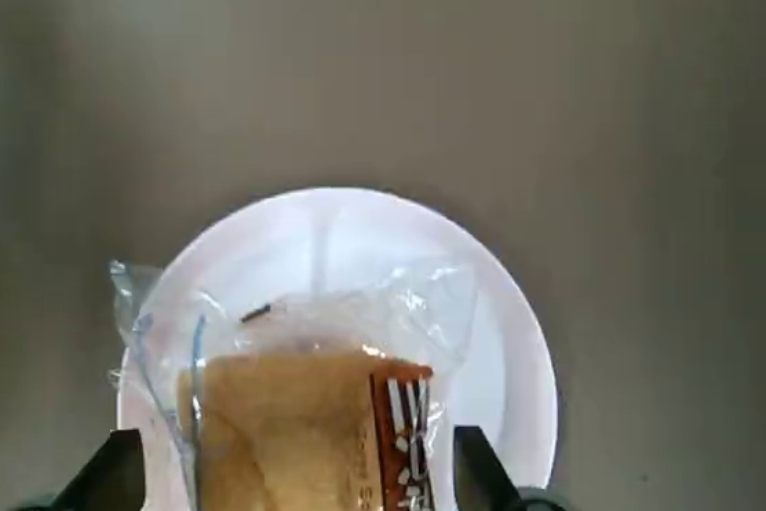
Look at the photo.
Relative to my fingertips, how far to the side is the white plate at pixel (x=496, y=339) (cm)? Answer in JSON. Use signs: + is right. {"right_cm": 8.1}
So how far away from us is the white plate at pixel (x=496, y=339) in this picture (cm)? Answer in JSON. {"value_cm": 23.6}
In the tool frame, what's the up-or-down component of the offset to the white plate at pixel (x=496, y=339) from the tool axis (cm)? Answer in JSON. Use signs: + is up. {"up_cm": 0.3}
